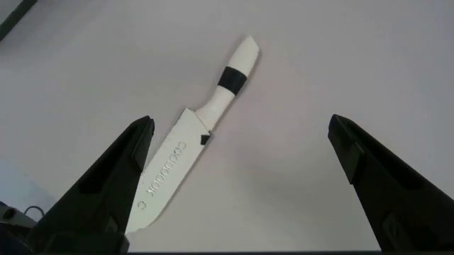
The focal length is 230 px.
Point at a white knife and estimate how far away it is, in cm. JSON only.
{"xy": [180, 149], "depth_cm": 23.9}
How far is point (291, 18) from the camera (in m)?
0.242
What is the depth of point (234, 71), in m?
0.235
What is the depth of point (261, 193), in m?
0.238
